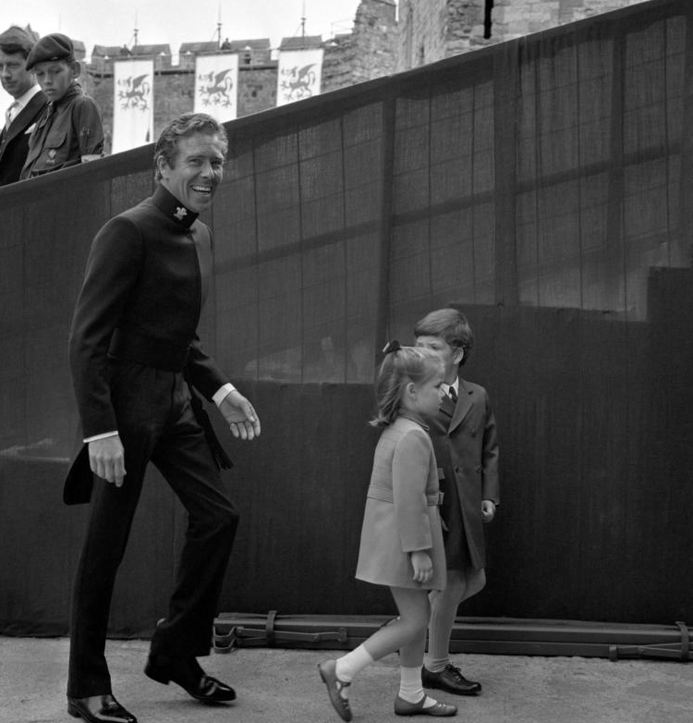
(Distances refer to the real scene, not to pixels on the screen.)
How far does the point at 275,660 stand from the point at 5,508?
47.5 inches

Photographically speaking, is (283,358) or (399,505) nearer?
(399,505)

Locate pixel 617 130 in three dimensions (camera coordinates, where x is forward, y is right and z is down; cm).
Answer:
(429, 97, -83)

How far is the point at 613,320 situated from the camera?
14.0 feet

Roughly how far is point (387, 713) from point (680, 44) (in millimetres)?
2522

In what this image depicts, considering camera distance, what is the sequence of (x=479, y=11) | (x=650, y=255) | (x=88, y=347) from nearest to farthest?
(x=88, y=347)
(x=650, y=255)
(x=479, y=11)

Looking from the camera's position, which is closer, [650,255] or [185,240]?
[185,240]

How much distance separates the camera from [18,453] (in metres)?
4.47

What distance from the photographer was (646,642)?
13.5 feet

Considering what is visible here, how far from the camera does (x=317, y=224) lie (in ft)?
14.5

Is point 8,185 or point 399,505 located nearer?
point 399,505

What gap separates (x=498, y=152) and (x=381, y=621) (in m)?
1.76

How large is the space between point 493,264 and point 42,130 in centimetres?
199

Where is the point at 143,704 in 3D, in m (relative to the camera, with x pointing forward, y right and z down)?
(3.56, -0.62, 1.05)

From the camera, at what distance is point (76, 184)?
178 inches

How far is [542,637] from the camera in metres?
4.17

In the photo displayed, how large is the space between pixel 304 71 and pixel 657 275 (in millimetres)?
40911

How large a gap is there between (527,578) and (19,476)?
76.3 inches

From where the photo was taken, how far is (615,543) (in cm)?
424

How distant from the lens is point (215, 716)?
3439 mm

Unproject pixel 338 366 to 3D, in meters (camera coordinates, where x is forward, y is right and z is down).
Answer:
(4.38, -0.03, 0.02)

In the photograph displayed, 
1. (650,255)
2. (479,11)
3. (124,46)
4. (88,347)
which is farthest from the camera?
(124,46)

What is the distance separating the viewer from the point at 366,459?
4.34 meters
